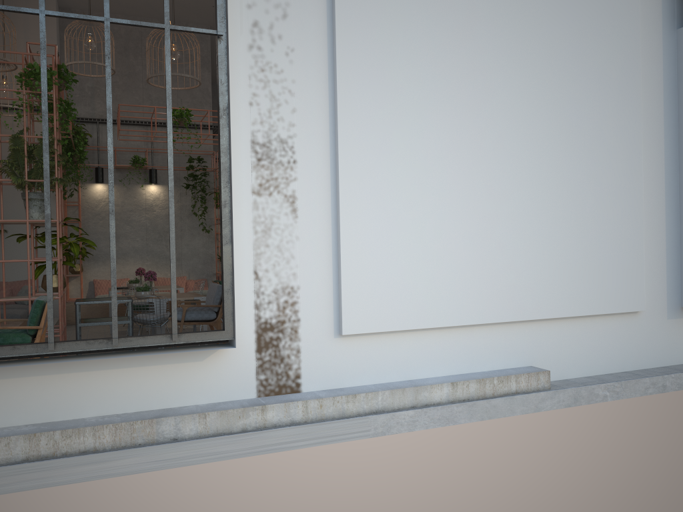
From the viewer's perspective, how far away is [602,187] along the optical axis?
6809 mm

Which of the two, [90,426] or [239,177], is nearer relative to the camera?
[90,426]

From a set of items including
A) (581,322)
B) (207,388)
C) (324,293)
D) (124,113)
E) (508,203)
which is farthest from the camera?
(124,113)

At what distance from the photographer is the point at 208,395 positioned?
5.20 metres

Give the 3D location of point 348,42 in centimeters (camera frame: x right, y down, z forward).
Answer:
(7, -203, 562)

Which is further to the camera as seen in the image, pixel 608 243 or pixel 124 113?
pixel 124 113

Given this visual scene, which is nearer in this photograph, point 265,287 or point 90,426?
point 90,426

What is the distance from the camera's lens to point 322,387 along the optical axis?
18.4 ft

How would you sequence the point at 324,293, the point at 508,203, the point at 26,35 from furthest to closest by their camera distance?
1. the point at 26,35
2. the point at 508,203
3. the point at 324,293

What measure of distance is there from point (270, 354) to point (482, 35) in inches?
155

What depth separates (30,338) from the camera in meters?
5.47

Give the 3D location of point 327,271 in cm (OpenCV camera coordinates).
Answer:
(-13, 15, 562)

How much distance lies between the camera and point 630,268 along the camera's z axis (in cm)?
697

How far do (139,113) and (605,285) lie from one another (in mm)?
11618

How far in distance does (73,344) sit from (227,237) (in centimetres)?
146

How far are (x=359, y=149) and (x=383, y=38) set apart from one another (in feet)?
3.72

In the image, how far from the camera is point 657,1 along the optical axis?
285 inches

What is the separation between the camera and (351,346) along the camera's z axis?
5710 millimetres

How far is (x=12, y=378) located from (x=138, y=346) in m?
0.99

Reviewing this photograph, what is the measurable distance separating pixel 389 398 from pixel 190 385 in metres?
1.82

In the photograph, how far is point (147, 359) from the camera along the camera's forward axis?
16.4 feet

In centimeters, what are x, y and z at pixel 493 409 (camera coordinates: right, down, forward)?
(152, 154, 591)

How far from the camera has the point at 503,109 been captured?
629 centimetres
